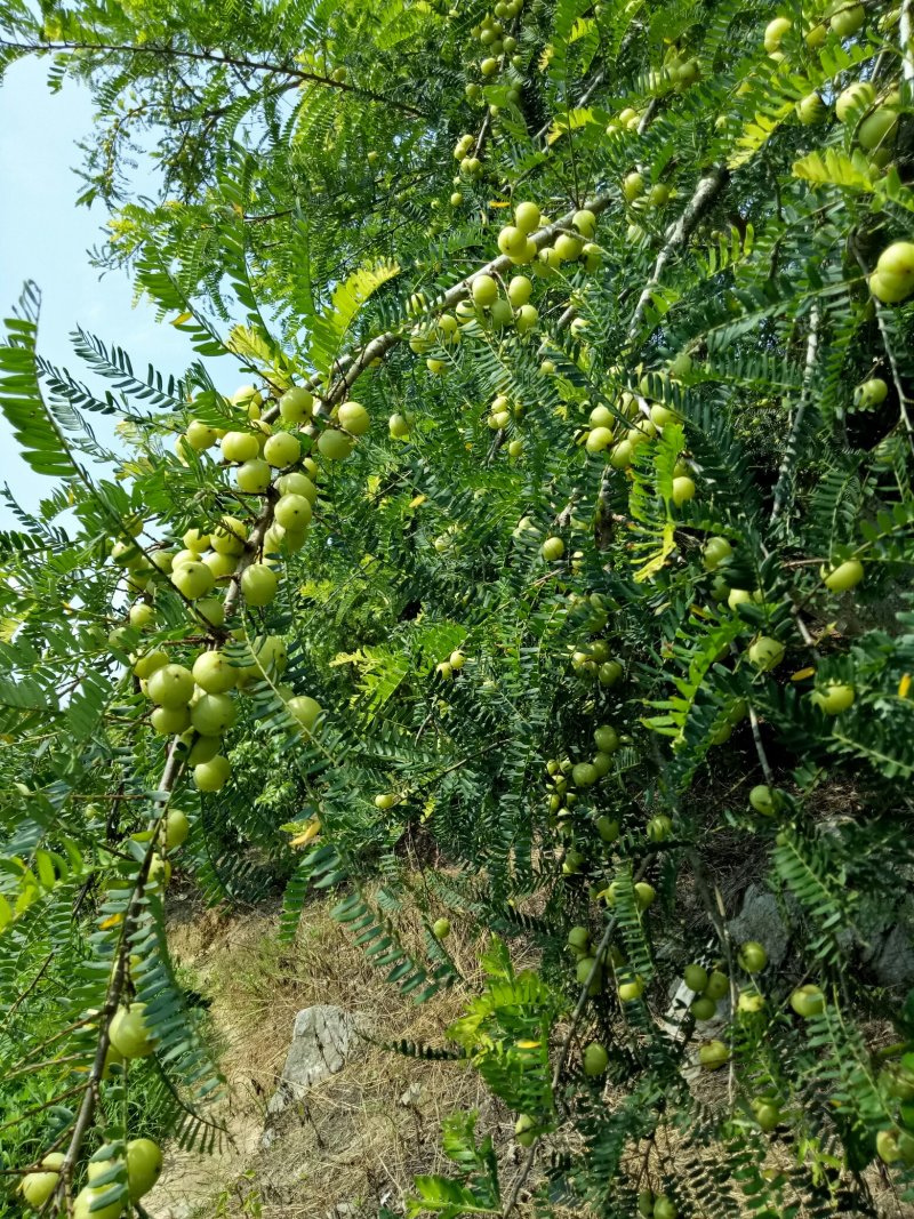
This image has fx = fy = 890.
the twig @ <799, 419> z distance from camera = 65.2 cm.
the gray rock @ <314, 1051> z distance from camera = 216.0 cm.
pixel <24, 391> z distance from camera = 43.8 cm.
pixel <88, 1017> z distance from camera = 44.2 cm.
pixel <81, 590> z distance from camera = 53.5 cm.
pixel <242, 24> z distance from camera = 111.5 cm.
